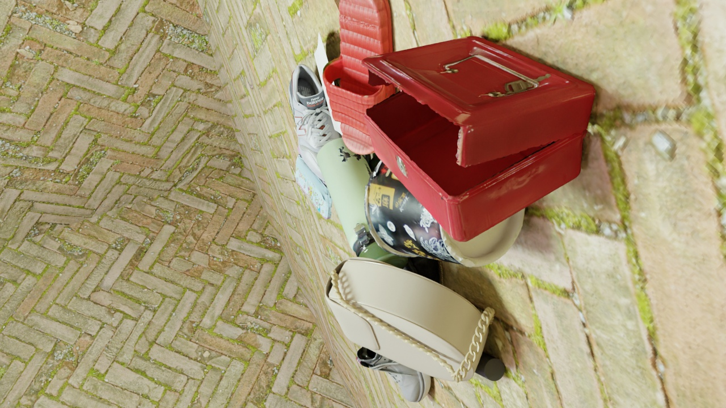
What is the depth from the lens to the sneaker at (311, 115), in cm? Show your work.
Opposite edges: (300, 64), (322, 180)
Real size parallel to the image plane: about 22.5 cm
Apparent size = sqrt((322 - 300)^2 + (180 - 64)^2) = 118 px
Focal length: about 520 px
Distance from the camera = focal length * real size / apparent size = 520 * 22.5 / 118 = 99.2 cm
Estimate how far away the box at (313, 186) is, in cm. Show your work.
Opposite edges: (295, 163), (331, 212)
Real size parallel to the image plane: about 13.3 cm
Apparent size = sqrt((331 - 295)^2 + (212 - 163)^2) = 61 px
Distance from the camera = focal length * real size / apparent size = 520 * 13.3 / 61 = 113.4 cm
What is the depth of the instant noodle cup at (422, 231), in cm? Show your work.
Opposite edges: (364, 194), (513, 243)
Real size parallel to the image plane: about 15.8 cm
Apparent size = sqrt((513 - 364)^2 + (243 - 194)^2) = 157 px
Distance from the camera = focal length * real size / apparent size = 520 * 15.8 / 157 = 52.3 cm
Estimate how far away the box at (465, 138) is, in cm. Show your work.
Opposite edges: (366, 121), (589, 121)
Real size parallel to the image plane: about 18.4 cm
Apparent size = 589 - 366 = 223 px
Distance from the camera = focal length * real size / apparent size = 520 * 18.4 / 223 = 42.9 cm
